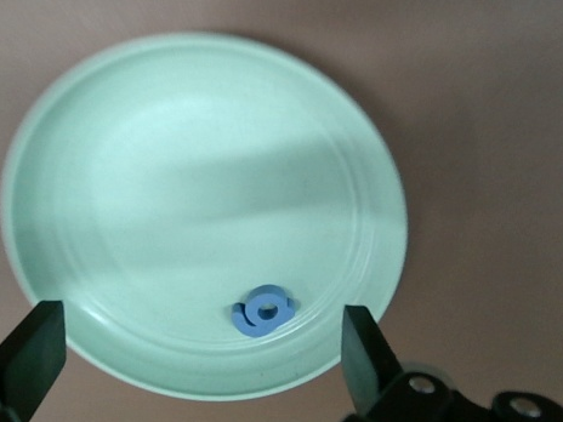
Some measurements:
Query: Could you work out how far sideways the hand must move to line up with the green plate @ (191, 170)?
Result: Relative to the jaws, the side-to-side position of the green plate is 0.012 metres to the left.
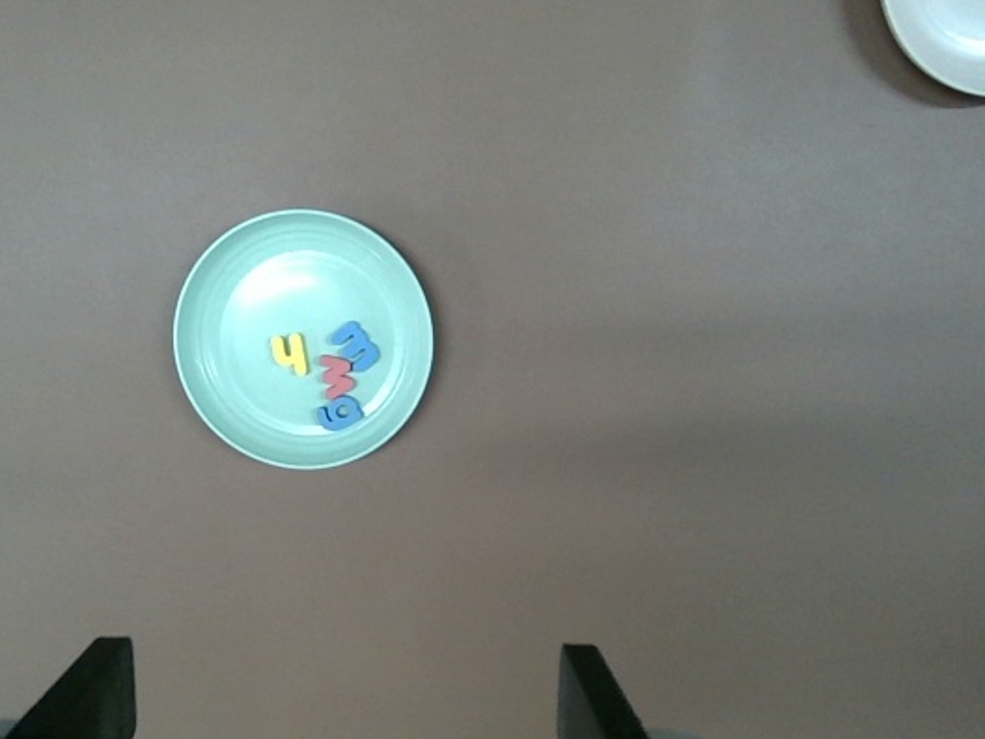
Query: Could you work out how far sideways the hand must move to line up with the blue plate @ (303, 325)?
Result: Relative to the jaws, the side-to-side position of the blue plate is 0.062 metres to the left.
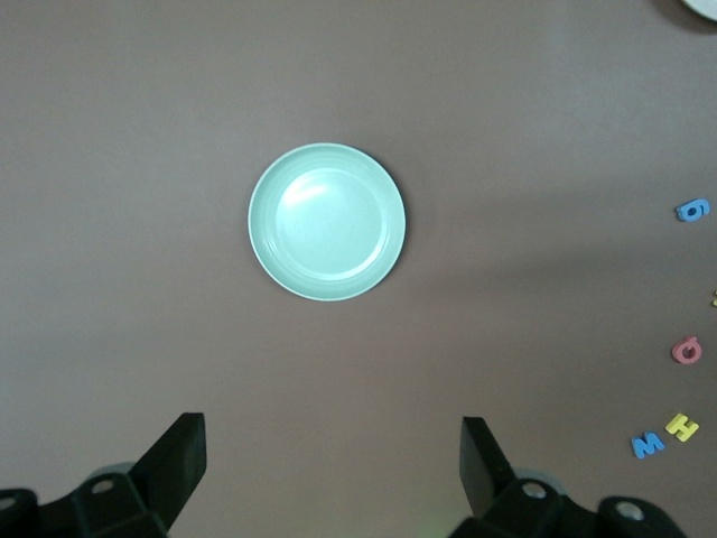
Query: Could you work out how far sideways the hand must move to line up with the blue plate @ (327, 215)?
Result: Relative to the jaws, the side-to-side position of the blue plate is 0.035 metres to the left.
